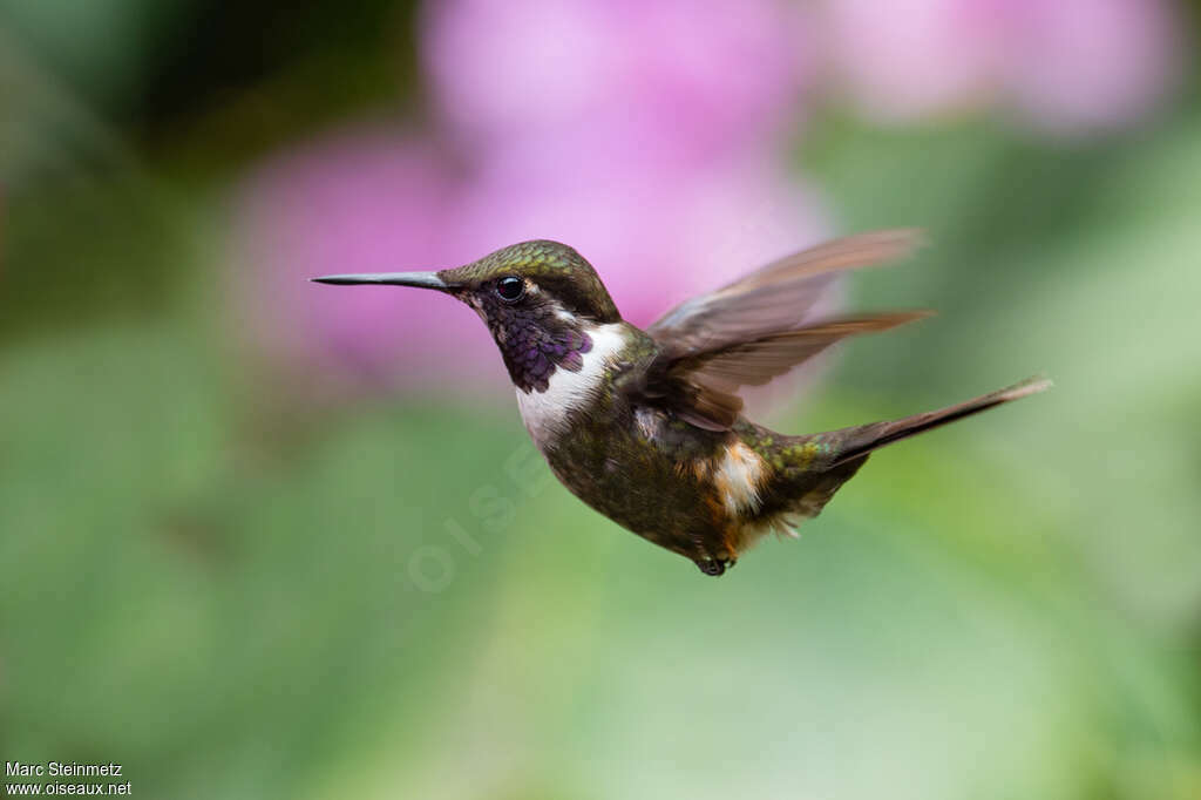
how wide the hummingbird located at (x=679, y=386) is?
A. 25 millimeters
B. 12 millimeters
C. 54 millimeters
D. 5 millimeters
A
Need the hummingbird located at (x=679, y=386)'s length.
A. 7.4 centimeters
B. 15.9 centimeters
A
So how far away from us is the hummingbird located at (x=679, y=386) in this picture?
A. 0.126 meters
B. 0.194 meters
B
